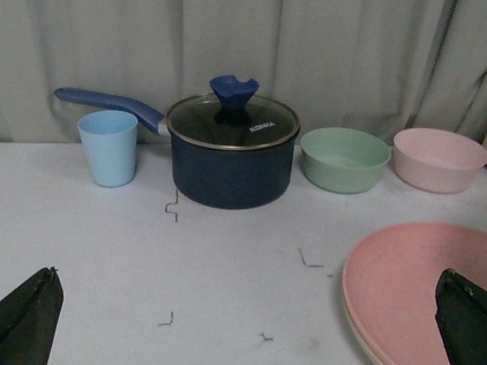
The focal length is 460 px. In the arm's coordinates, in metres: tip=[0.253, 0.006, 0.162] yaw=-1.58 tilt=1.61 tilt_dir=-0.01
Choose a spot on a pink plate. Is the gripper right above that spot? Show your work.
Pink plate: at (394, 269)
Going straight down, the gripper lands: below the picture
Error right in the picture ≈ 0.192 m
Error up in the picture ≈ 0.281 m
Picture right, in the arm's axes = (cos(yaw), sin(yaw)) = (cos(-1.58), sin(-1.58)) = (-0.009, -1.000)
Picture up, in the arm's axes = (-sin(yaw), cos(yaw)) = (1.000, -0.009)
Move = error right · picture right + error up · picture up = 0.192 · (-0.009, -1.000) + 0.281 · (1.000, -0.009) = (0.279, -0.195) m
Target = tip + move = (0.253, 0.006) + (0.279, -0.195) = (0.532, -0.189) m
Distance to move = √(0.279² + (-0.195)²) = 0.340 m
Lined up (within 0.02 m)? 0.340 ≥ 0.02, so no
